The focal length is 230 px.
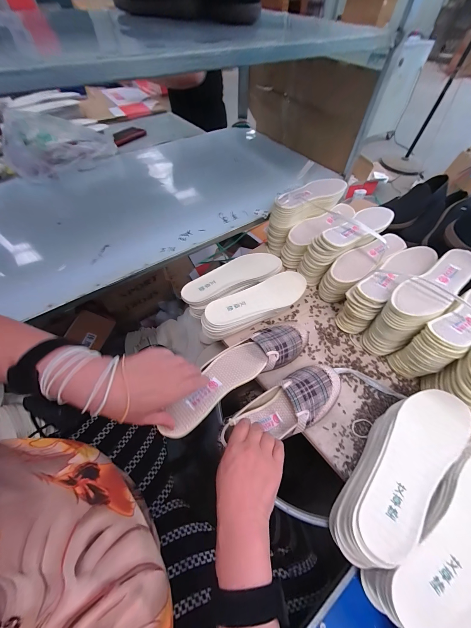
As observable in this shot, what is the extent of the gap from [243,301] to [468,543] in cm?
46.0

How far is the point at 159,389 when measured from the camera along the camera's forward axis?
0.264 metres

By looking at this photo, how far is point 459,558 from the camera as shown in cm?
27.2

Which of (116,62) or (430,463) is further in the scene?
(430,463)

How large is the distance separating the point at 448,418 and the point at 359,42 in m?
0.682

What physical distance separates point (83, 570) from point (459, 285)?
24.46 inches

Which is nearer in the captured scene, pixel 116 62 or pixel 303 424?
pixel 116 62

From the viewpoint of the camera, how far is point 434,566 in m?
0.268

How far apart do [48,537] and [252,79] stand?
1.102 m

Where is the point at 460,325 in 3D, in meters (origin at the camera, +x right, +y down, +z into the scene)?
(0.372, 0.019, 0.382)

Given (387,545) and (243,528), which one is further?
(387,545)

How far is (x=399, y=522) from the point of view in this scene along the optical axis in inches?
11.20

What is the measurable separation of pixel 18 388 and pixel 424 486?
1.642ft

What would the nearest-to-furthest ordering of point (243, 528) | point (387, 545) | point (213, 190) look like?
point (243, 528)
point (387, 545)
point (213, 190)

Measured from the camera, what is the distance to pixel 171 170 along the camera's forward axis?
1023 millimetres

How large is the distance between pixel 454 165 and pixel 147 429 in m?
2.124

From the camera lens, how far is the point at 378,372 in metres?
0.469

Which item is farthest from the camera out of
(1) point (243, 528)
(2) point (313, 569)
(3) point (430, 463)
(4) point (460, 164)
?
(4) point (460, 164)

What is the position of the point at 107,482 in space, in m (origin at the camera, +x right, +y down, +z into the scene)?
(-0.136, 0.179, 0.247)

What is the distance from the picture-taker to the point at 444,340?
35.8 cm

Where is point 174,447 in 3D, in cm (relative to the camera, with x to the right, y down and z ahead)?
(-22.5, 49.5, 85.9)

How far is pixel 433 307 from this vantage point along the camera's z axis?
0.385m

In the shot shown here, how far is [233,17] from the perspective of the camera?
42.6 cm
